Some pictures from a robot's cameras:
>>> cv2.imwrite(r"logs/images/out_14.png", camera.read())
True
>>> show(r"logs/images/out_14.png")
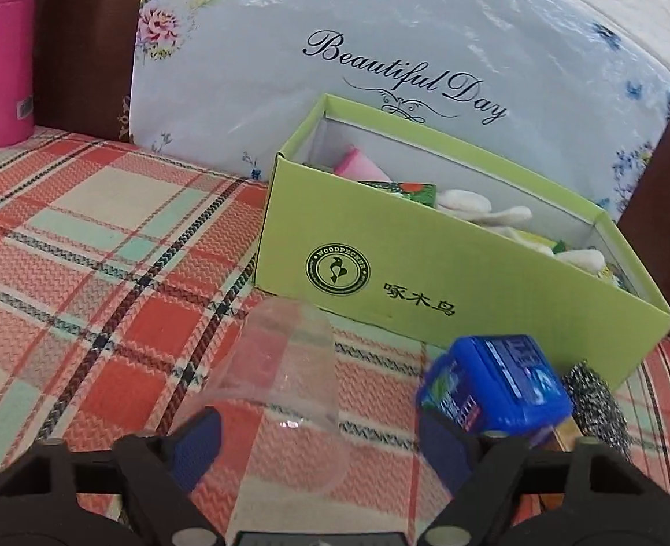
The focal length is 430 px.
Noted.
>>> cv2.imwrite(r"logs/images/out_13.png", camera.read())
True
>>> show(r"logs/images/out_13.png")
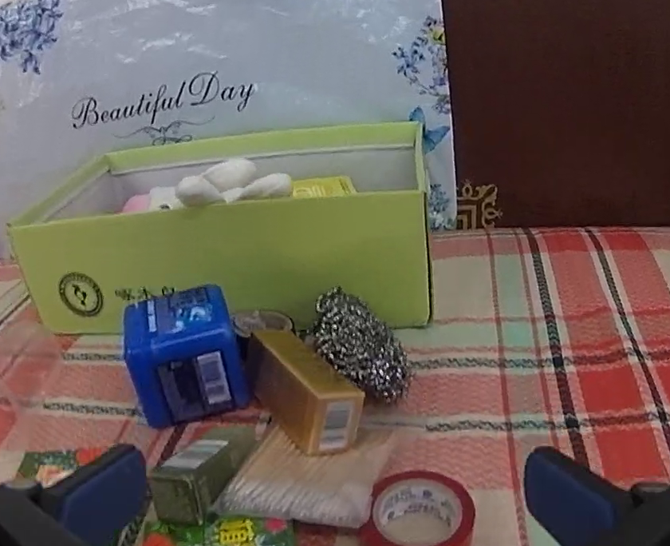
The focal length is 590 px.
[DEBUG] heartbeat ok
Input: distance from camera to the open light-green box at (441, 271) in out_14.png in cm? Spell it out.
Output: twenty-four centimetres
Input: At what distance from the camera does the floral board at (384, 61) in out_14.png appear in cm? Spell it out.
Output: thirty-two centimetres
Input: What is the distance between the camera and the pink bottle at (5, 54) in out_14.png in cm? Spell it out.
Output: twenty-eight centimetres
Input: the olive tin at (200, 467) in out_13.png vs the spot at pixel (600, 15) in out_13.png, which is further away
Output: the spot at pixel (600, 15) in out_13.png
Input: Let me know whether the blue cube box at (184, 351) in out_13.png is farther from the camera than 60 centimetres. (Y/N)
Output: N
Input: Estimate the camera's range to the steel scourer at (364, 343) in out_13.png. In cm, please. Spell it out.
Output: thirty-one centimetres
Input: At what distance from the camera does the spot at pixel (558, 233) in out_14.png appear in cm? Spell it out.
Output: thirty-seven centimetres
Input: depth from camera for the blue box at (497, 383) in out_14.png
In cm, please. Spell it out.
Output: eighteen centimetres
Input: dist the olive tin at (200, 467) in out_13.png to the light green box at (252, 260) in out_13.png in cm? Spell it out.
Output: fifteen centimetres
